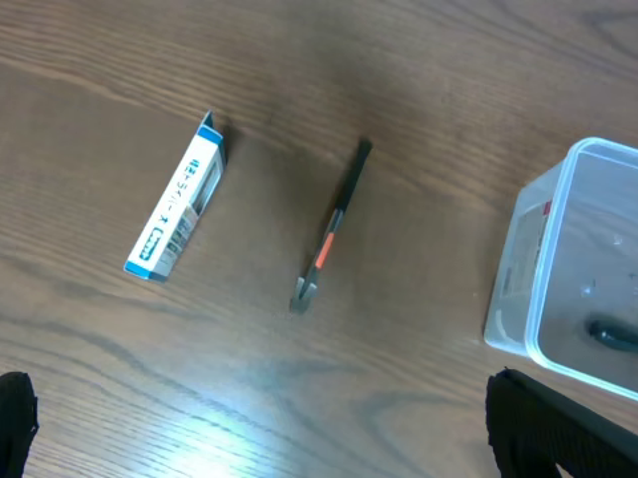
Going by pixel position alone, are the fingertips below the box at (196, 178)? yes
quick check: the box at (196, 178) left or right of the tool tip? left
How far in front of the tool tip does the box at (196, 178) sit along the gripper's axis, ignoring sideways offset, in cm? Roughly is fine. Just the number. 27
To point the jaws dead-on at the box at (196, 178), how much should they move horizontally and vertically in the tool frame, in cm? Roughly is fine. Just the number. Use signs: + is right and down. [-6, 4]
